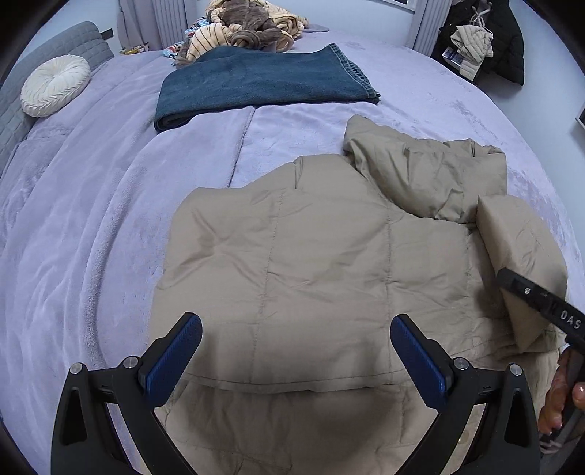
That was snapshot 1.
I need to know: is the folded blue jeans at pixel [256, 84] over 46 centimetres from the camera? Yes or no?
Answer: no
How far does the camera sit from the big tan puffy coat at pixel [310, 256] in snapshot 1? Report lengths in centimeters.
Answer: Around 17.7 centimetres.
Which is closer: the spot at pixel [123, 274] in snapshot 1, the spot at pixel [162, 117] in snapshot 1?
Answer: The spot at pixel [123, 274] in snapshot 1 is the nearer one.
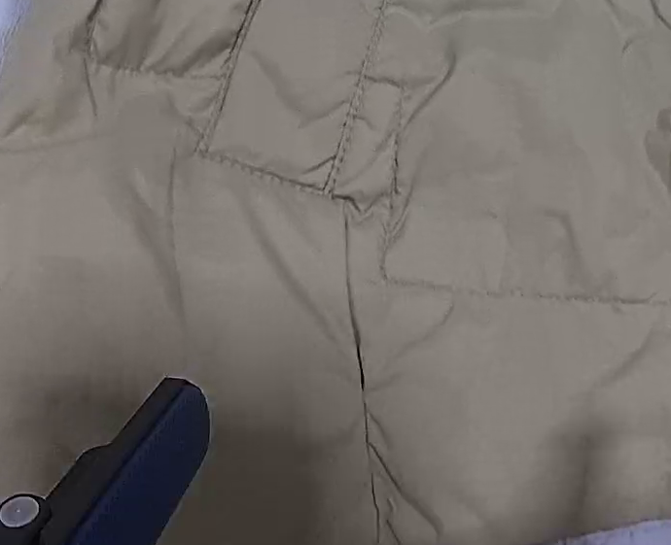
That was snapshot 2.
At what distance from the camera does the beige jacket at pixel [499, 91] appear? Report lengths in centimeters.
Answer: Somewhere near 16.8 centimetres.
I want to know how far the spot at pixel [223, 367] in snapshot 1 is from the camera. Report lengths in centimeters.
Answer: It's about 13.3 centimetres away.
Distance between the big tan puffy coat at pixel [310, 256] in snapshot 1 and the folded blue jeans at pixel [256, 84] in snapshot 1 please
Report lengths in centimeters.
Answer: I'd say 35.3 centimetres.
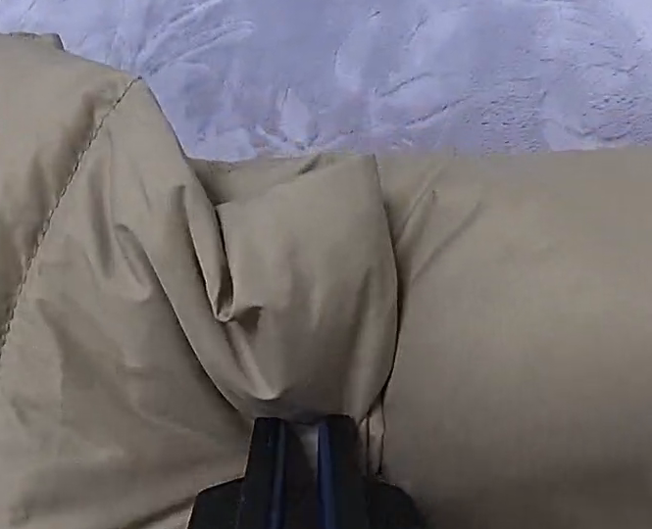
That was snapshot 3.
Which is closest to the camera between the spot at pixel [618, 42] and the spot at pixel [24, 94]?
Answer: The spot at pixel [24, 94] is closest.
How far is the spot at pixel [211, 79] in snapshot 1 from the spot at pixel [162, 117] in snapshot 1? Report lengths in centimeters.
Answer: About 13.1 centimetres, straight-line.
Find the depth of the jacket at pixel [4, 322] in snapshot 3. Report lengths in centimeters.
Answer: 12.6 centimetres, roughly.
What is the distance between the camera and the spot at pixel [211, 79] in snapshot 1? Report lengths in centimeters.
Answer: Depth: 32.8 centimetres.
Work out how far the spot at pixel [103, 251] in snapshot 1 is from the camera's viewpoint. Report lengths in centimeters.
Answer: Around 18.2 centimetres.
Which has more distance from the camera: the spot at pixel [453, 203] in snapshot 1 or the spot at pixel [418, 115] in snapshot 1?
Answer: I'd go with the spot at pixel [418, 115] in snapshot 1.
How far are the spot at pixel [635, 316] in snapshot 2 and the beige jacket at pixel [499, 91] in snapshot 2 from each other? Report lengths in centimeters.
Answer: About 8.1 centimetres apart.
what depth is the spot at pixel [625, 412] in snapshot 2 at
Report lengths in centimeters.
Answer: It's 17.2 centimetres away.
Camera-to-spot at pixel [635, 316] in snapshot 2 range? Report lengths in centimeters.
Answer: About 16.8 centimetres.
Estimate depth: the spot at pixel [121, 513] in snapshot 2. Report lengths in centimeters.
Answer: That's 8.2 centimetres.
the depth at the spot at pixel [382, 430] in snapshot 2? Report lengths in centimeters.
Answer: I'd say 16.6 centimetres.
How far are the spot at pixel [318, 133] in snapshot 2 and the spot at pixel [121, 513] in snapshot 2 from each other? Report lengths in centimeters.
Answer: Straight line: 11.4 centimetres.
